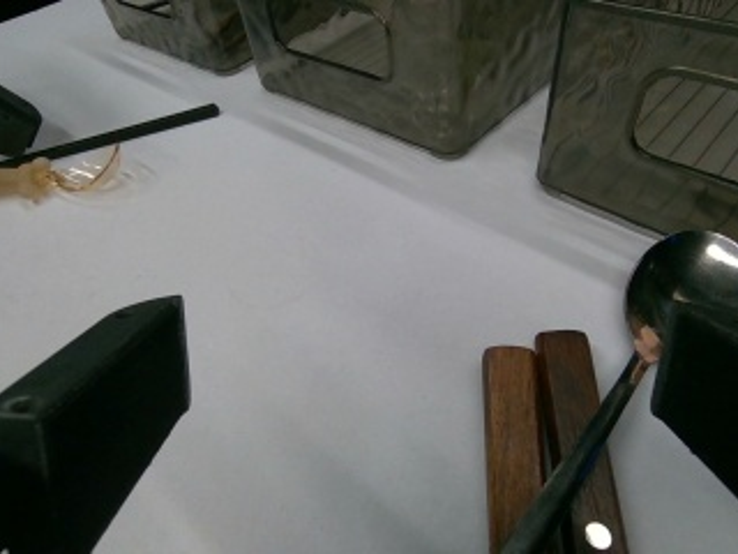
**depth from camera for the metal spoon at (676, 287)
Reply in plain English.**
Around 6.3 inches.

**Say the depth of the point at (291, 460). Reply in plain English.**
Roughly 5.9 inches from the viewpoint.

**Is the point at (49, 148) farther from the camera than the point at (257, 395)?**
Yes.

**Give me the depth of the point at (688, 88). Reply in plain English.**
Roughly 10.0 inches from the viewpoint.

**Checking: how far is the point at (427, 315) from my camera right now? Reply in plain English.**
Estimated at 7.0 inches.

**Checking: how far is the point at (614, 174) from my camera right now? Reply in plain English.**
Around 7.2 inches.

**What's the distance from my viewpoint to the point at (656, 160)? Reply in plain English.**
Its depth is about 6.7 inches.

